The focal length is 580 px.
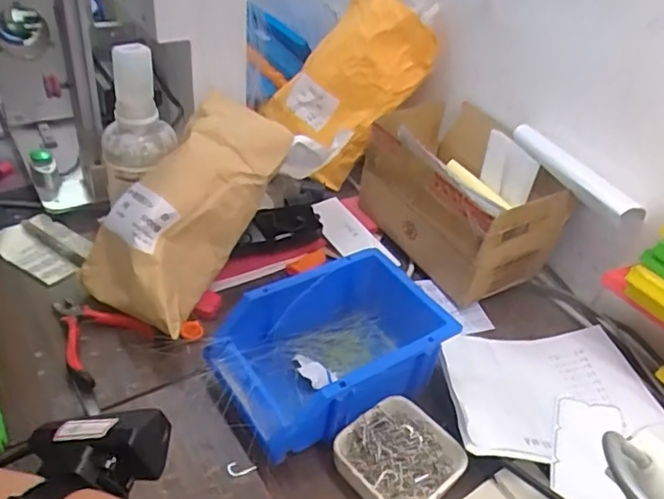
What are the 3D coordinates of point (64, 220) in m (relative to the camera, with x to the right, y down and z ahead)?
(-0.302, -0.033, 0.653)

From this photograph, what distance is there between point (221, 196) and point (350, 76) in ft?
1.020

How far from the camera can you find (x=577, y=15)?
0.570m

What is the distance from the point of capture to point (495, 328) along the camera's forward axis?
593 mm

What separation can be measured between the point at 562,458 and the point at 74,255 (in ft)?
1.663

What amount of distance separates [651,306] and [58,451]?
440 mm

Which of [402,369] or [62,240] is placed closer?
[402,369]

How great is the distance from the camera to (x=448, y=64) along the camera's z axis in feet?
2.315

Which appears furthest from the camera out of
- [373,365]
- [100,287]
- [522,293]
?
[522,293]

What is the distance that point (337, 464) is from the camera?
43.7cm

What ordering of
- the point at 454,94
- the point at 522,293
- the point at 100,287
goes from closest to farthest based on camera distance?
the point at 100,287, the point at 522,293, the point at 454,94

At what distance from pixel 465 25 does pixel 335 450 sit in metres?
0.504

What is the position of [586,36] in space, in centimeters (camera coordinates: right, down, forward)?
(24.9, -20.9, 56.8)

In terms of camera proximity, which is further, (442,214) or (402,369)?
(442,214)

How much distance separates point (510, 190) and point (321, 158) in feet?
0.696

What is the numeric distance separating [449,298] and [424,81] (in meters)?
0.283

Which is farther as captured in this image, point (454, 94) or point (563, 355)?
point (454, 94)

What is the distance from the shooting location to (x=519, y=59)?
0.633 meters

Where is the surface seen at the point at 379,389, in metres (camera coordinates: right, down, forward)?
(0.037, 0.111, 0.461)

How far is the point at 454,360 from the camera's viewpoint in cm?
53.5

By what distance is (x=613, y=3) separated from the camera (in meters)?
0.542

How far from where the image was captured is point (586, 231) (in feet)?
1.997

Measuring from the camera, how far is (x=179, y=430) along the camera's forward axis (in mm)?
457
